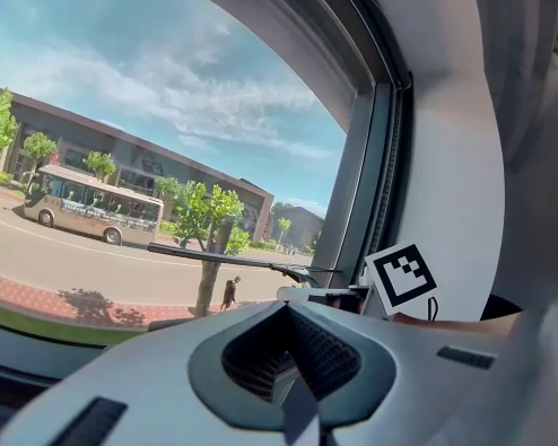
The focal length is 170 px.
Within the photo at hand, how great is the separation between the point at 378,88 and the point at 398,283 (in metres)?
0.60

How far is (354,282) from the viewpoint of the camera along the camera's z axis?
384 mm

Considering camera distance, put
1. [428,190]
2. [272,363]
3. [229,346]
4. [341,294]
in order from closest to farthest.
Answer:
[229,346], [272,363], [341,294], [428,190]

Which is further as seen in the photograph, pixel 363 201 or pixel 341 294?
pixel 363 201

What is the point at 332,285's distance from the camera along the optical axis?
0.42 metres

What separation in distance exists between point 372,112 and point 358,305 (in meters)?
0.54

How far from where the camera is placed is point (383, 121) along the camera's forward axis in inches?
15.78

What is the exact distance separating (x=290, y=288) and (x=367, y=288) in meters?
0.10

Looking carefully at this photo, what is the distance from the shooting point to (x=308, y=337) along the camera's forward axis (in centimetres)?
8.0

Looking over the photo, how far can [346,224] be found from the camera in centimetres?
43.6

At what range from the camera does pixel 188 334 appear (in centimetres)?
6.3

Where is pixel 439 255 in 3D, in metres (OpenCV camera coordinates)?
(0.381, 0.079, 0.307)

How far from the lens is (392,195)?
381 millimetres

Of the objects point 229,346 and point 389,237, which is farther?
point 389,237

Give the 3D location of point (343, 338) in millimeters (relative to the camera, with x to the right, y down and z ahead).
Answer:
(28, 50, 62)

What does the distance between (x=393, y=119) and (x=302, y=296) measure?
529mm

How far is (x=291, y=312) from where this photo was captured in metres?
0.09
